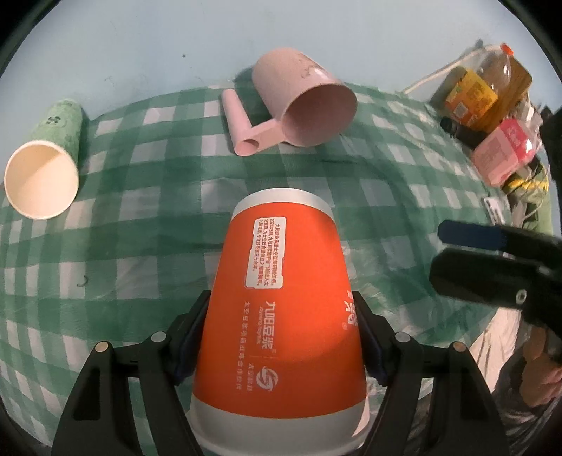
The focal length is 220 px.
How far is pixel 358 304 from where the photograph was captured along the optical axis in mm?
91

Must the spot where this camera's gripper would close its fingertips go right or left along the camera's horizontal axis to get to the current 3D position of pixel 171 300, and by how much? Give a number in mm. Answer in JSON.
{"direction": "left", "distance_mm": 71}

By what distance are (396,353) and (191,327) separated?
8.1 cm

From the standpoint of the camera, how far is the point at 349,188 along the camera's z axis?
0.595 ft

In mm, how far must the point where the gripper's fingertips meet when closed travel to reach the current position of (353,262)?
63

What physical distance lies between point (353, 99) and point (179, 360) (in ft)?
0.684

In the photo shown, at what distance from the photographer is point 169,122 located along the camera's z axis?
17.8 centimetres

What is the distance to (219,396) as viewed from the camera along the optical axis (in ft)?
0.179

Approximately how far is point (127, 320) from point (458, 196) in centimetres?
38.4

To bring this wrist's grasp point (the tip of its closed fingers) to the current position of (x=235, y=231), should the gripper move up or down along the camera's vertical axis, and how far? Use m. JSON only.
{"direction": "up", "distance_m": 0.037}

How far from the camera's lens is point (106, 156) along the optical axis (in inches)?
5.98

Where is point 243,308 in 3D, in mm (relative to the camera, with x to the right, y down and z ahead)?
(-13, 25, 71)

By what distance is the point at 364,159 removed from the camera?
200mm

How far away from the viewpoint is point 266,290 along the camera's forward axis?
0.239 ft

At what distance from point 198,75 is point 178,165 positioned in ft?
0.472

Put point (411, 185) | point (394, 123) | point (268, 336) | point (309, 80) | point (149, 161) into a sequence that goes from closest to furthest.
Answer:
point (268, 336) < point (309, 80) < point (149, 161) < point (411, 185) < point (394, 123)

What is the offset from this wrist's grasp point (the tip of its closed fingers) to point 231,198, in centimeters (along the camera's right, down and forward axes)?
(-3.7, -6.3, 2.7)

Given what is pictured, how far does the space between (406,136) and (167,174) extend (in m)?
0.293

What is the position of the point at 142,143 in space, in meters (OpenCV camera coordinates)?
(-0.134, -0.089, 0.164)

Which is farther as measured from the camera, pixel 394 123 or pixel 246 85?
pixel 394 123

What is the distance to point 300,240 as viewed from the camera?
0.279 ft

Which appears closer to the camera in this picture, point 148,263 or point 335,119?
point 148,263

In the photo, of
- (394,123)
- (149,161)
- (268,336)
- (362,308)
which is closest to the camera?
(268,336)

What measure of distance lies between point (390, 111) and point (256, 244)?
0.312m

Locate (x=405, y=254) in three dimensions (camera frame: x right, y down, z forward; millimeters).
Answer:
(111, 16, 167)

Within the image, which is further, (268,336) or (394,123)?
(394,123)

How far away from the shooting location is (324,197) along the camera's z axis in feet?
0.567
